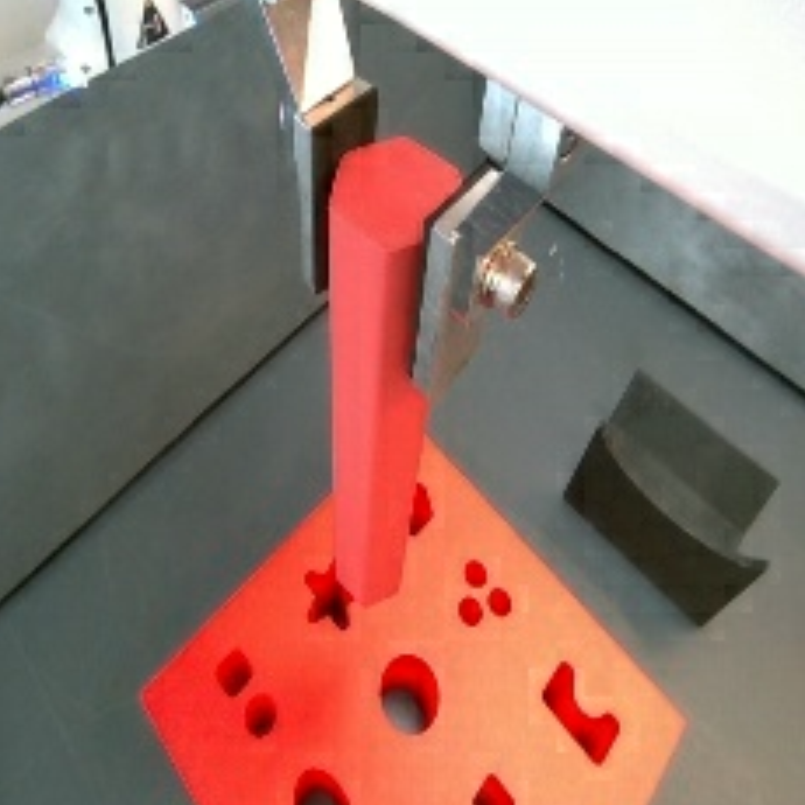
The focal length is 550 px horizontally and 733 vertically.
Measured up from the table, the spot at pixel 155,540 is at 0 mm.
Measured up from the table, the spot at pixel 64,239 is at 112 mm.
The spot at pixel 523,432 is 0 mm above the table.
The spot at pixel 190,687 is 49 mm above the table.
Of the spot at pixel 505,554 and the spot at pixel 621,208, the spot at pixel 505,554 is higher.
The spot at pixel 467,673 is 49 mm above the table.
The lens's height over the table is 380 mm.
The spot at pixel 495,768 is 49 mm above the table.
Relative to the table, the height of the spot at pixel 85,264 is 98 mm.
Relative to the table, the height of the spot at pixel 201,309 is 50 mm.
